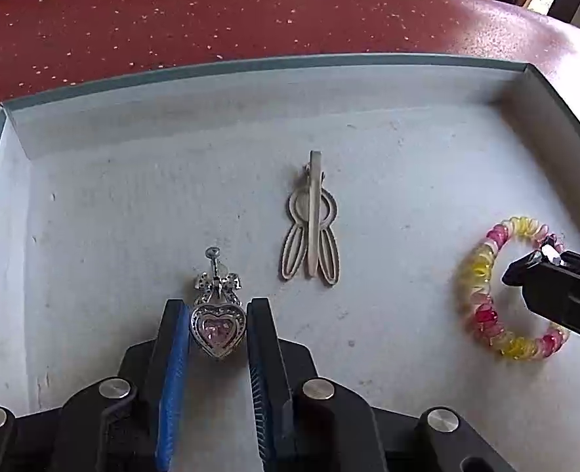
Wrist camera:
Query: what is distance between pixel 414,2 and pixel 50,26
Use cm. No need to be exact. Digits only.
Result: 29
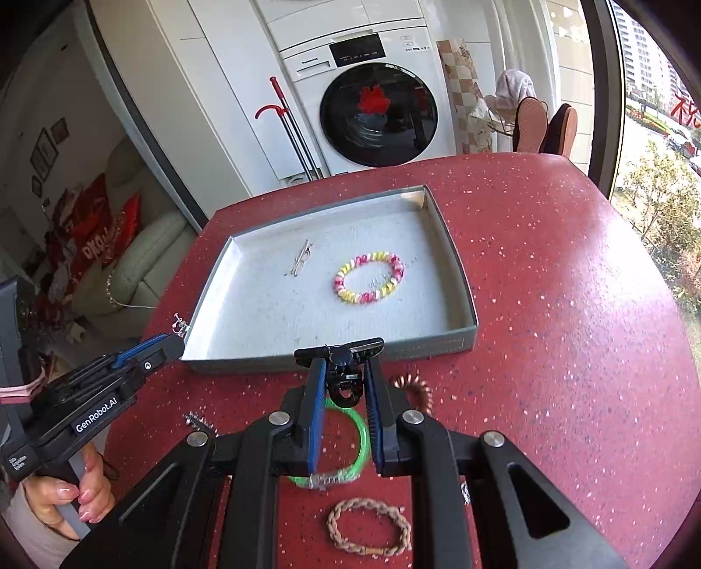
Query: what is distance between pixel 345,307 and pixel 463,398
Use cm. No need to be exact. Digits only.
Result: 14
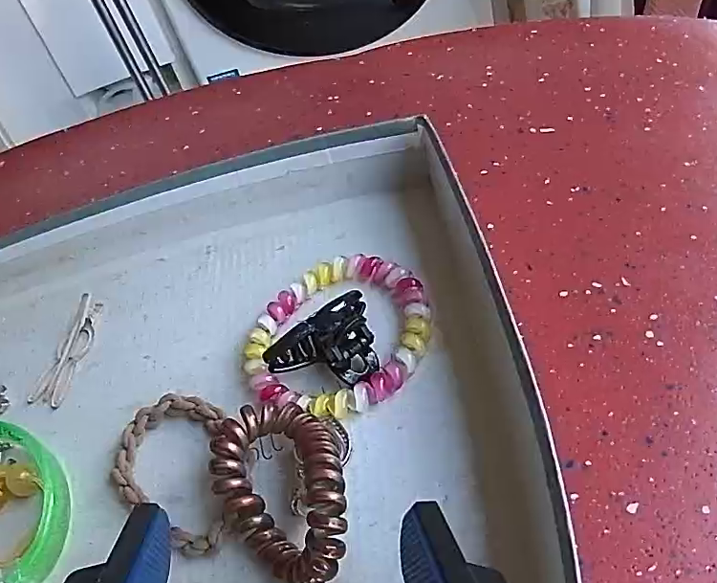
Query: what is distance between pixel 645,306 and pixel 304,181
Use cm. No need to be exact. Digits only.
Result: 15
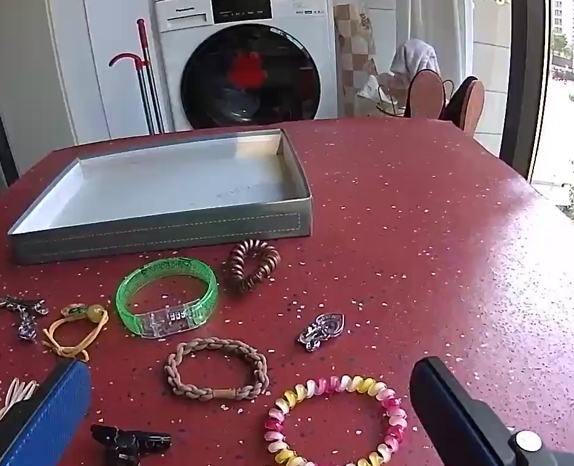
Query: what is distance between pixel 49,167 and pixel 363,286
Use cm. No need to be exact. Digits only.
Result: 57
